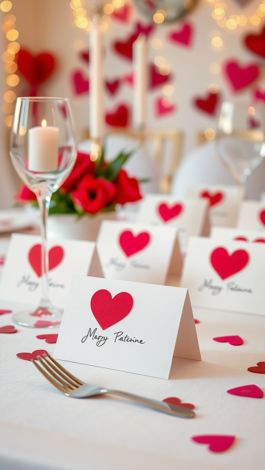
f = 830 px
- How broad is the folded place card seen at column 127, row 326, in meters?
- 0.077 m
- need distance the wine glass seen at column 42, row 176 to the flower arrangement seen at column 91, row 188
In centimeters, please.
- 24.4 cm
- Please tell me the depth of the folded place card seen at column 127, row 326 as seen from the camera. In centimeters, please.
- 72.6 cm
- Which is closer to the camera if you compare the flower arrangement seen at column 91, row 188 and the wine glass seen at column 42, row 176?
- the wine glass
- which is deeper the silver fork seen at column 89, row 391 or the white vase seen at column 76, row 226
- the white vase
